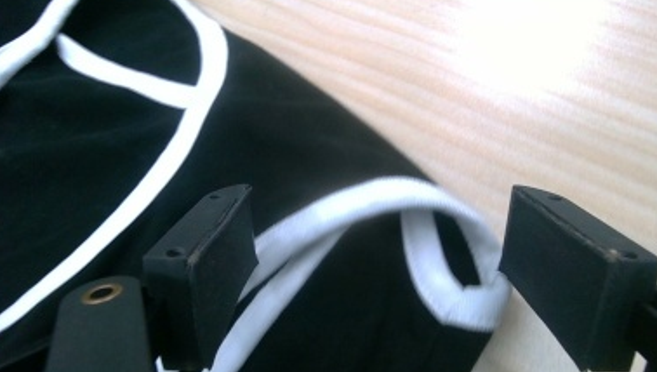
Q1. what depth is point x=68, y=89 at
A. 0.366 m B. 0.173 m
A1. B.

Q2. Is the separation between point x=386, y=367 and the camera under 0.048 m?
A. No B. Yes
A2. A.

